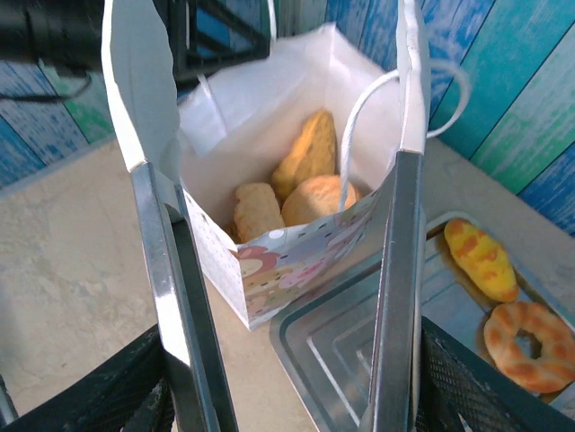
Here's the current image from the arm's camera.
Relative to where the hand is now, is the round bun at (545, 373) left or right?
Right
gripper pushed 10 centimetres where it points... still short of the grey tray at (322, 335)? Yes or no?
Yes
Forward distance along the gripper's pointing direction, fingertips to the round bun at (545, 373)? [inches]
8.0 inches
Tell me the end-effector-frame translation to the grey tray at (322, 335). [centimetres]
Right by 3.8 centimetres, down by 26.6 centimetres, forward by 25.1 centimetres
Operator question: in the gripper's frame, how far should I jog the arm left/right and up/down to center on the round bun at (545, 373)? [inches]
Right by 11.5 inches, down by 10.8 inches
